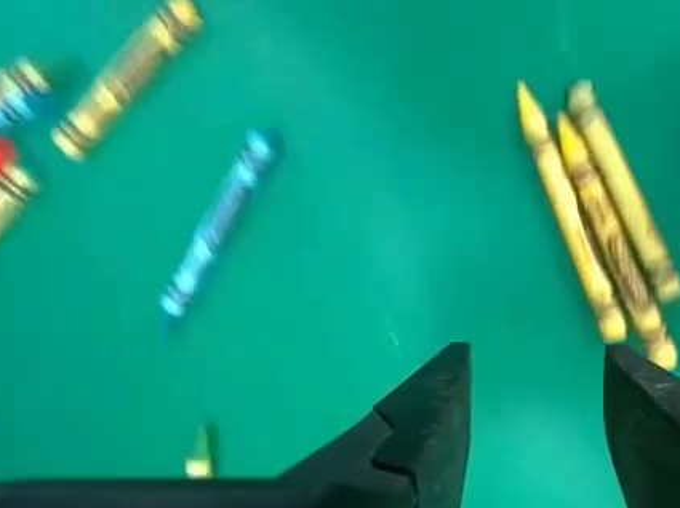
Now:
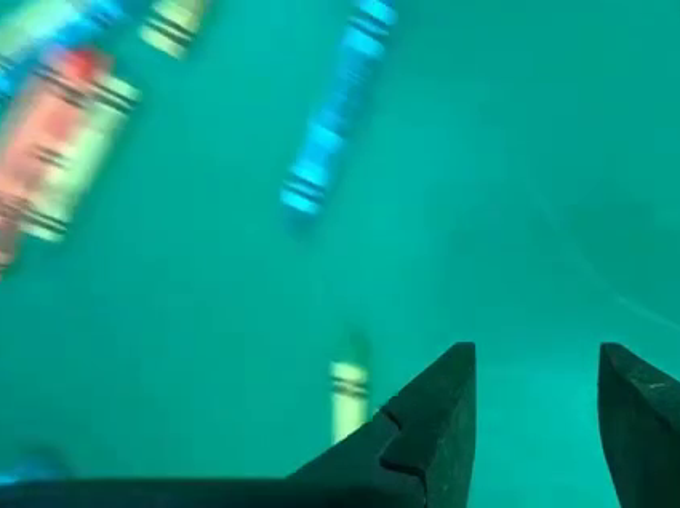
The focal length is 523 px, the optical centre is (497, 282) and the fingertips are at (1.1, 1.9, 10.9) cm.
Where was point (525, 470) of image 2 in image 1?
out of view
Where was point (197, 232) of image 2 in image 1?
[72, 320]
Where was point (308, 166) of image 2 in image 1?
[184, 276]
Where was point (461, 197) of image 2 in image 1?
[317, 319]
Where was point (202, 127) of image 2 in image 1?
[92, 224]
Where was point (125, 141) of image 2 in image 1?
[16, 226]
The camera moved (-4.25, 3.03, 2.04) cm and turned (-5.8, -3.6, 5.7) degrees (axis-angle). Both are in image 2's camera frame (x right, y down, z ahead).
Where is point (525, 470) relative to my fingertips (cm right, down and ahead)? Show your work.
In image 1: out of view, so can't triangulate
Depth by eye: about 19.3 cm
Right of the camera = (x - centre x) * depth / focal length = (525 - 497) * 19.3 / 523 = 1.0 cm
Down from the camera = (y - centre y) * depth / focal length = (470 - 282) * 19.3 / 523 = 6.9 cm
From the fingertips = (right, down, depth) - fingertips = (1.0, 6.9, 19.3) - (1.1, 1.9, 10.9) = (-0.1, 5.0, 8.4) cm
Between the fingers? no
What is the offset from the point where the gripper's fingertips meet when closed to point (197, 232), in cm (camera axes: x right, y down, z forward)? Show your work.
In image 1: (72, 320)
Lens distortion: small
With the camera's turn undone = (72, 320) rotated by (5.8, 3.6, -5.7) degrees = (129, 305)
Shift in y = 305 - 232 = 73 px
Pixels from centre = 305 - 282 = 23 px
Depth = (focal length * move down - pixels from centre * move ahead) / shift = (523 * 3.03 - 23 * 2.04) / 73 = (1584.69 - 46.92) / 73 = 1537.77 / 73 = 21.1 cm
Right of the camera: about -12.3 cm
Down from the camera: about -2.1 cm
From the fingertips = (right, down, depth) - fingertips = (-12.3, -2.1, 21.1) - (1.1, 1.9, 10.9) = (-13.4, -4.0, 10.2) cm
Between the fingers? no
